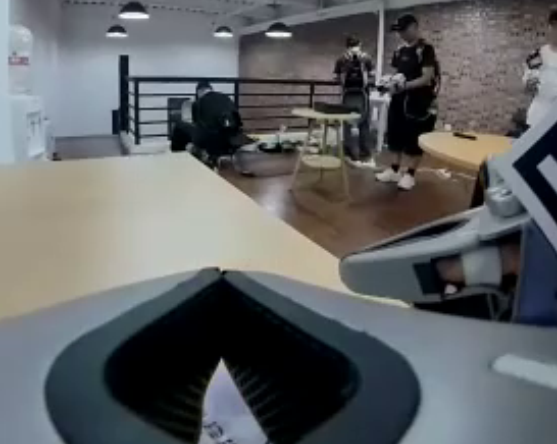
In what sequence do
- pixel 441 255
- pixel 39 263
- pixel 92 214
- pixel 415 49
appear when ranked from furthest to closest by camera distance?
pixel 415 49, pixel 92 214, pixel 39 263, pixel 441 255

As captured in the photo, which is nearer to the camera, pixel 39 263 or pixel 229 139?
pixel 39 263

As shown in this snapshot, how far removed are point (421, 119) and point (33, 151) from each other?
3186 mm

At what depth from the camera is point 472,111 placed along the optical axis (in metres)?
4.094

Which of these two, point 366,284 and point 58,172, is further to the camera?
point 58,172

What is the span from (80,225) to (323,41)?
5152mm

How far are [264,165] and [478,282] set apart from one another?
337.7 cm

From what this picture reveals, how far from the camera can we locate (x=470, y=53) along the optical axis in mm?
3804

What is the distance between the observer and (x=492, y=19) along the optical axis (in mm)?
3374

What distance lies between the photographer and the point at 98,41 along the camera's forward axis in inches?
145.91

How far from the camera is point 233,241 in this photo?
1.617 feet

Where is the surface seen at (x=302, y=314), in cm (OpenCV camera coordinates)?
(0.7, 2.5, 8.6)

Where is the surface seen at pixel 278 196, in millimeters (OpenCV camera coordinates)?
(3, -215, 2690)

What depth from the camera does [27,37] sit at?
129.6 cm

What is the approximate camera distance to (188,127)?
301.3 centimetres

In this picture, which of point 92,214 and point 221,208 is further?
point 221,208

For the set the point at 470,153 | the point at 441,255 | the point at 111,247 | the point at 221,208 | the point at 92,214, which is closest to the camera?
the point at 441,255

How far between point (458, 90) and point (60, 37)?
6328mm

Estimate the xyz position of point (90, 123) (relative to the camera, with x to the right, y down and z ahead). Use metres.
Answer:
(-3.074, -1.495, 4.236)

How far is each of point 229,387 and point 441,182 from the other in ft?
11.604

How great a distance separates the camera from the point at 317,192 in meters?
2.828

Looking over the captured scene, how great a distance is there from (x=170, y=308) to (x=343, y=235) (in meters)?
2.134

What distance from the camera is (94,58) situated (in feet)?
12.449
